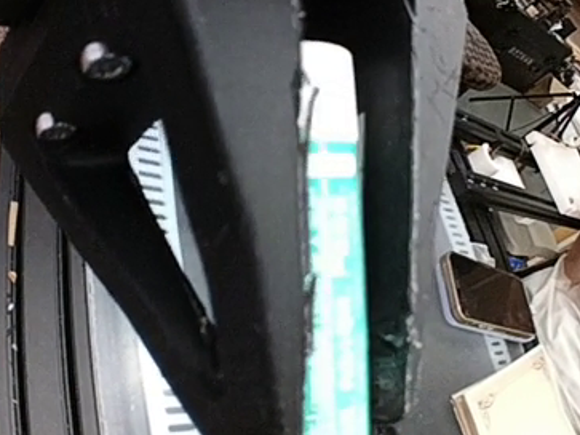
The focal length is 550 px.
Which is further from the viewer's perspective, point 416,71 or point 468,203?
point 468,203

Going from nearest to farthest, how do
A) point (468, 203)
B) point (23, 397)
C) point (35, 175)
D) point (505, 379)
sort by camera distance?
point (35, 175) → point (23, 397) → point (505, 379) → point (468, 203)

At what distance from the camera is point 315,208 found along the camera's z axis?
0.264 ft

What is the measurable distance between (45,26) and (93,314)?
0.258 m

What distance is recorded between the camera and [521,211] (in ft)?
2.451

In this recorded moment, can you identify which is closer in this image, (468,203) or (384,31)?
(384,31)

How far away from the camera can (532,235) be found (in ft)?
3.117

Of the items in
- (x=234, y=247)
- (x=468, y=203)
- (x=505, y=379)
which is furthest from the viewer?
(x=468, y=203)

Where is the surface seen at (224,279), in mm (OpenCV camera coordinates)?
(-8, 7, 65)

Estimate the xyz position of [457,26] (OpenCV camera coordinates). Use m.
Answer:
(0.032, -0.036, 0.098)

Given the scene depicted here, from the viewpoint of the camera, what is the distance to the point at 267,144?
6.3 cm

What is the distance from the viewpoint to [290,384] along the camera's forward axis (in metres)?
0.068

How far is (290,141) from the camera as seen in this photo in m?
0.066

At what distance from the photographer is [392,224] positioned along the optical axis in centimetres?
9.0

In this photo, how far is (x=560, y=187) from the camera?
2.622ft

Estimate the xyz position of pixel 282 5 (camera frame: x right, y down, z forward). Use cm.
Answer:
(-0.1, -2.6, 6.4)

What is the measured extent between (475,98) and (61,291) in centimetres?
307.6

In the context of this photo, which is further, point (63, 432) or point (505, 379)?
point (505, 379)

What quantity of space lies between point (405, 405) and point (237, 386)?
36 mm

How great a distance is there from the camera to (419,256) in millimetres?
89

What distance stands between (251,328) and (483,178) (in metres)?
0.651

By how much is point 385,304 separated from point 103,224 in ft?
0.158

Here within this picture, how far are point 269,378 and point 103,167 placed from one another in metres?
0.048
